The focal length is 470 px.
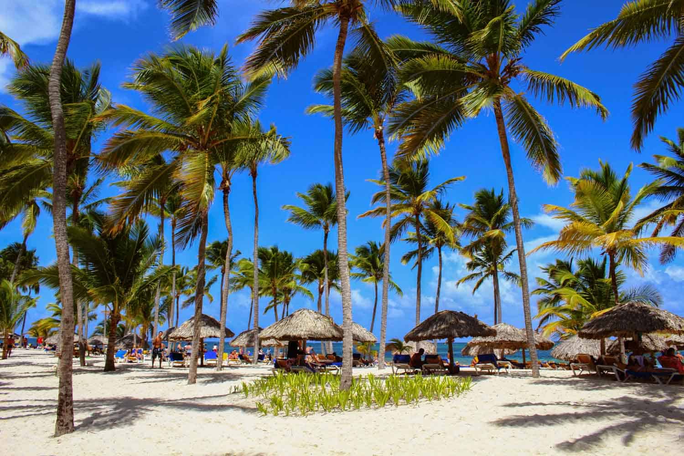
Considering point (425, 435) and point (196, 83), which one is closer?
point (425, 435)

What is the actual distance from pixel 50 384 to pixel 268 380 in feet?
23.1

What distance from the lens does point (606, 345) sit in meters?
20.7

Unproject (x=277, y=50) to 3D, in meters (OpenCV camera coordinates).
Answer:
(-1.55, -4.23, 11.25)

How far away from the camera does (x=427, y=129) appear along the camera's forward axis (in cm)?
1398

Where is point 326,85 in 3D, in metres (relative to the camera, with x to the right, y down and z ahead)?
(-0.60, -5.57, 18.44)

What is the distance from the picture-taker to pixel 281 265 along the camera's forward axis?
1410 inches

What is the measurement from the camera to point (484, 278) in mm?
32125

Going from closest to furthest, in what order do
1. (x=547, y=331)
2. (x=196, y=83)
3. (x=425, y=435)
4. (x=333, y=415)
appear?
(x=425, y=435)
(x=333, y=415)
(x=196, y=83)
(x=547, y=331)

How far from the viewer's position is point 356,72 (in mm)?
18047

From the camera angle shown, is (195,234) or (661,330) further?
(195,234)

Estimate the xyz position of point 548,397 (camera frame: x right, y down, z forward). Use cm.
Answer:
(401, 330, 917)

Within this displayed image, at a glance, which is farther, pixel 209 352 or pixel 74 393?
pixel 209 352

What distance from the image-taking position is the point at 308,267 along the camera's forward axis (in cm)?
3572

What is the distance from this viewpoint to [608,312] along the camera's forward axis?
14.0 meters

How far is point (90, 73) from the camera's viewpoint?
1639cm

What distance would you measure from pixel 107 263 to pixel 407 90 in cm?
1280

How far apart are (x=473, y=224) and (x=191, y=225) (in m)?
18.6

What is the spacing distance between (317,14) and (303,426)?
8730 millimetres

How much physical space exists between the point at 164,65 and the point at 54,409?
30.5 feet

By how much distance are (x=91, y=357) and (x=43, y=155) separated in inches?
763

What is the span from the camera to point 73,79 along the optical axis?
52.1 ft

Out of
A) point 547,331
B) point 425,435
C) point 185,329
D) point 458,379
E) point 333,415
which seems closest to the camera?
point 425,435
